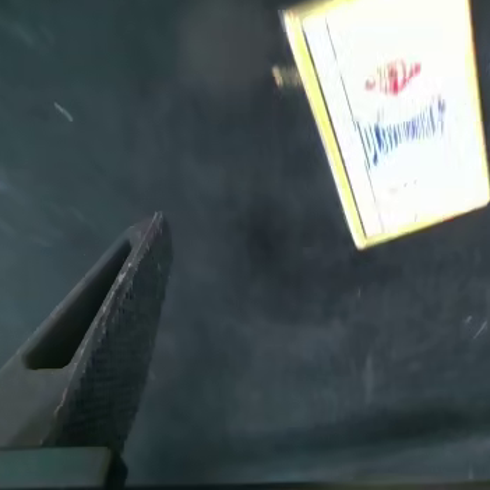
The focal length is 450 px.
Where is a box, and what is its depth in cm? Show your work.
Pixel: (399, 106)
Endpoints: (319, 130), (478, 83)
Size in the image = sqrt((478 - 319)**2 + (130 - 83)**2) = 166 px
Actual size ~ 6.1 cm
Distance from the camera = focal length * actual size / size in the image = 450 * 6.1 / 166 = 16.5 cm
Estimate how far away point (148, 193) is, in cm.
18.7
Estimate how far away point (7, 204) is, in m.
0.180
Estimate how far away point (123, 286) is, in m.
0.092
